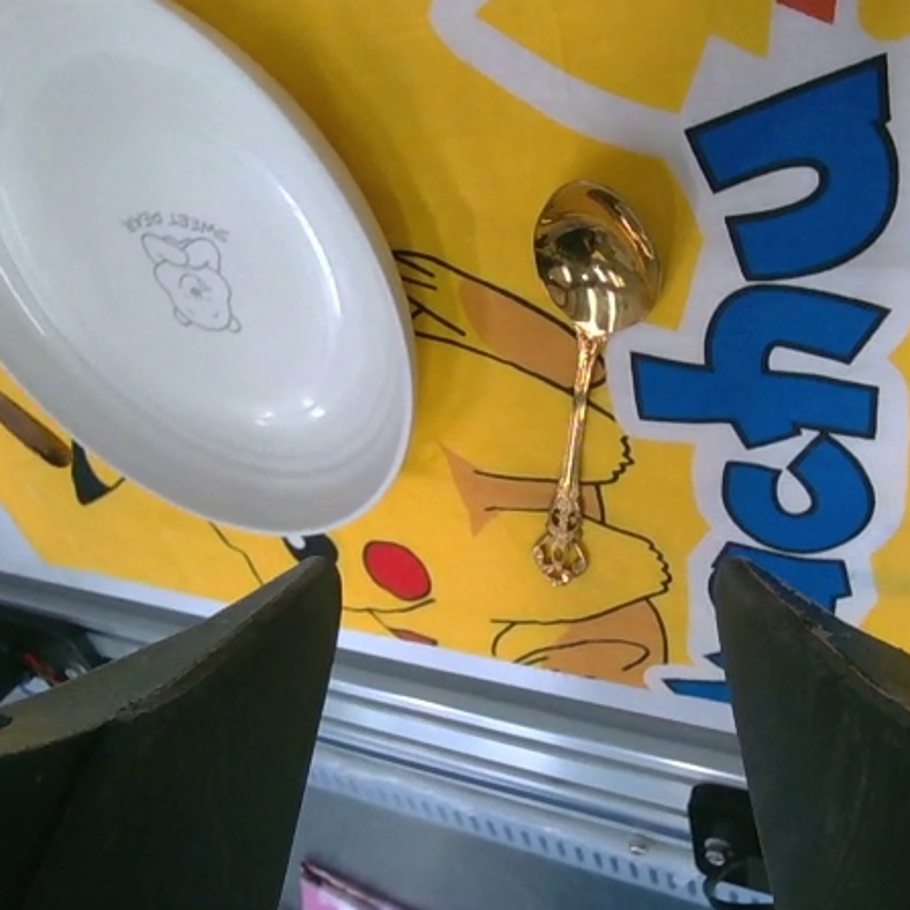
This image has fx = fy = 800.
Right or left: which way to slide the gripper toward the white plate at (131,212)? left
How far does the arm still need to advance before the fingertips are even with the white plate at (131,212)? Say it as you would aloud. fifteen centimetres
